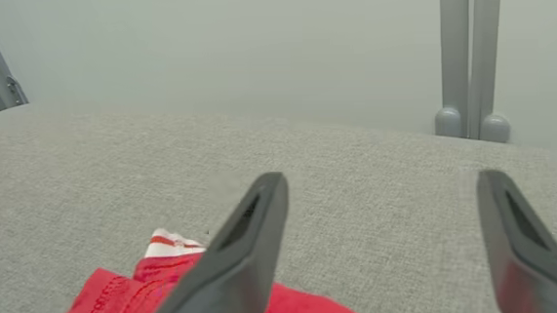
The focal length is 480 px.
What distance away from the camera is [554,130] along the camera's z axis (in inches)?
24.22

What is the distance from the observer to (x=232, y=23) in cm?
81.2

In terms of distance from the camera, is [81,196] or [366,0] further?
[366,0]

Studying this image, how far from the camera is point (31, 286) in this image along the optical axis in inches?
12.55

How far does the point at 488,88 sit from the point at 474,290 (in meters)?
0.47

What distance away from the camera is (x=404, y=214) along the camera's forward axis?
0.30m

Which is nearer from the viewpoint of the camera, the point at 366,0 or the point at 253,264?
the point at 253,264

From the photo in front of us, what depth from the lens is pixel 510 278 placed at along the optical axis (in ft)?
0.27

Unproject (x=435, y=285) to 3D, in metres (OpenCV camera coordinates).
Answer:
(0.083, 0.069, 0.248)

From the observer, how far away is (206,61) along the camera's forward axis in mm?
888

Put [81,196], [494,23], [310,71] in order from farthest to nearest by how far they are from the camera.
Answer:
[310,71] > [494,23] > [81,196]

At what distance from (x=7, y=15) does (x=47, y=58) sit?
0.11m

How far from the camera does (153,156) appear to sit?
43.8 cm

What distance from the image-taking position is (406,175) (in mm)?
348

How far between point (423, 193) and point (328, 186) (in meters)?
0.07

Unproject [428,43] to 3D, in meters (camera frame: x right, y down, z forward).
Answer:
(0.212, -0.161, 0.656)

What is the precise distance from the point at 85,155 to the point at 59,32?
0.68 meters

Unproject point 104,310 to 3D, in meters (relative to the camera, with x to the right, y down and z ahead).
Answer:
(-0.073, 0.066, 0.223)

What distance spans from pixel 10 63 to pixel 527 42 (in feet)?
3.61

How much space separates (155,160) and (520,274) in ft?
1.25

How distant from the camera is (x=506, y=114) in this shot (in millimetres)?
643

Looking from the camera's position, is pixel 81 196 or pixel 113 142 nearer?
pixel 81 196

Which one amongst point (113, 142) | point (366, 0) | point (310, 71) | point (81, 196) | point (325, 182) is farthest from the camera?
point (310, 71)
